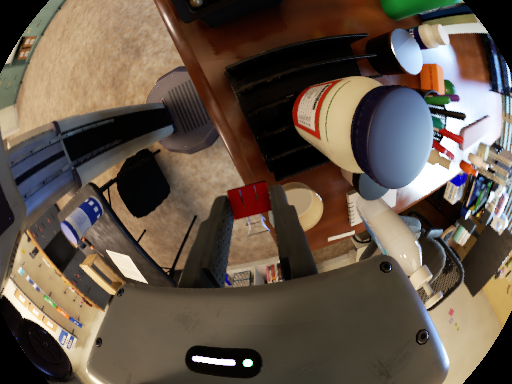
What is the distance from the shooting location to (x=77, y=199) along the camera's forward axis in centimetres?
52.7

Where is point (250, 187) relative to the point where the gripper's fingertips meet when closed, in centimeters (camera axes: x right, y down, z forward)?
(0.0, -0.6, -1.3)

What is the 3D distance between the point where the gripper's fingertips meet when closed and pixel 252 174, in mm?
136

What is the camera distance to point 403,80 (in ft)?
0.587

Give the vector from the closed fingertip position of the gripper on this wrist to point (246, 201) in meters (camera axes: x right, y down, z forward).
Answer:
(-0.003, 0.005, -0.013)

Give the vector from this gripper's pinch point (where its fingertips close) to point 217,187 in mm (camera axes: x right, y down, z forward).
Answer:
(-296, -37, 1157)

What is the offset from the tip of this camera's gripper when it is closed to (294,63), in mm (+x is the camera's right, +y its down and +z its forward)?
(58, -180, 38)

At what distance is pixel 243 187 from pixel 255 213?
0.074 ft

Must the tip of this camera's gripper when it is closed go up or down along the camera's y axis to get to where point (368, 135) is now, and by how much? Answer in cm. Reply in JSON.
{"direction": "up", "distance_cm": 2.6}

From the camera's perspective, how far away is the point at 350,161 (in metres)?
0.090

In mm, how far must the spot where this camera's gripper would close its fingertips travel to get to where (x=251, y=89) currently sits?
131

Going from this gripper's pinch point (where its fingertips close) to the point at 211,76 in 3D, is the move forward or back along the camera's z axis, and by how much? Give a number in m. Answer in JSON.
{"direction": "forward", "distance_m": 0.053}

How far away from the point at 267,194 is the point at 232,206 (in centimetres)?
2.9

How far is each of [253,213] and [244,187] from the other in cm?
2.2

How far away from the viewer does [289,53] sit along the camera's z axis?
157mm

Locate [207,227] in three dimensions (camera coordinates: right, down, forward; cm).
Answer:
(-2.8, 2.1, 9.5)

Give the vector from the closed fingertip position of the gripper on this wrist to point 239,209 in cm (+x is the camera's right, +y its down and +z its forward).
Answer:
(-0.8, 1.2, -1.4)

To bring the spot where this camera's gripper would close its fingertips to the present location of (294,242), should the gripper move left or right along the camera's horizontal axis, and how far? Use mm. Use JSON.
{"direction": "right", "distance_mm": 21}

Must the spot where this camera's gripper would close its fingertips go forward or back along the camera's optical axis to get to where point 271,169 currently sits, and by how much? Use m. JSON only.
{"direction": "forward", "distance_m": 0.118}

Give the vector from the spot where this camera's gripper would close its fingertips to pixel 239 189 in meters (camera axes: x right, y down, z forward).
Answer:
(-0.009, -0.004, -0.013)
